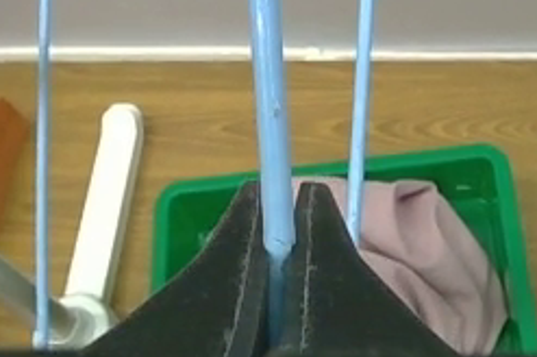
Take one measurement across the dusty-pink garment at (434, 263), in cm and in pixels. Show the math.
True size ~ 13.1 cm
Edge pixels: (365, 184), (497, 335)
Size in the image = sqrt((497 - 365)**2 + (335 - 184)**2) = 201 px
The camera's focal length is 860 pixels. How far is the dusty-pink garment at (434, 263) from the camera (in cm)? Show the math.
Distance = focal length * true size / size in the image = 860 * 13.1 / 201 = 56.0 cm
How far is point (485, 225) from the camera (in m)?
0.599
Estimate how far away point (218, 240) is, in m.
0.113
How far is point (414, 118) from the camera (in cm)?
67.6
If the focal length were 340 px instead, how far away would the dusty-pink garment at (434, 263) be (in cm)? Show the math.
Distance = focal length * true size / size in the image = 340 * 13.1 / 201 = 22.2 cm
